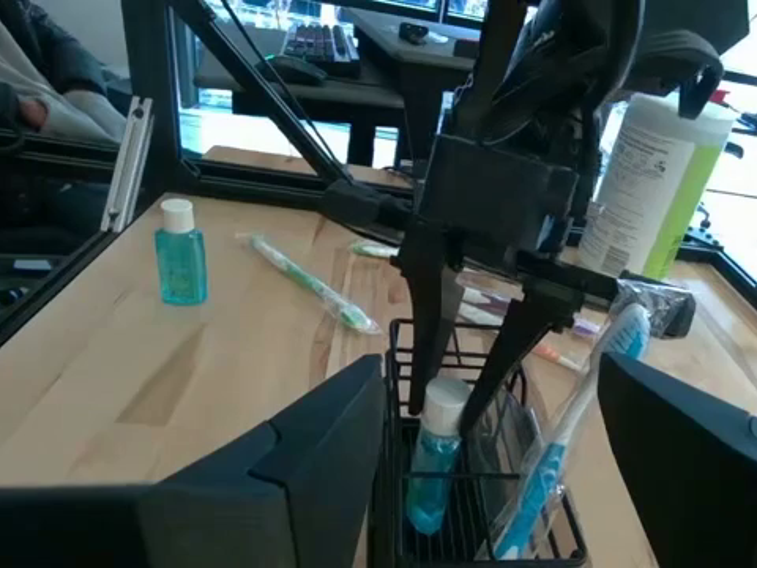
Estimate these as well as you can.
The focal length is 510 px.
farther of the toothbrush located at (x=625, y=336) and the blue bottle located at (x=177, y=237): the blue bottle
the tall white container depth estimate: 20.2 inches
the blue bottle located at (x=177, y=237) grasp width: 1.4 inches
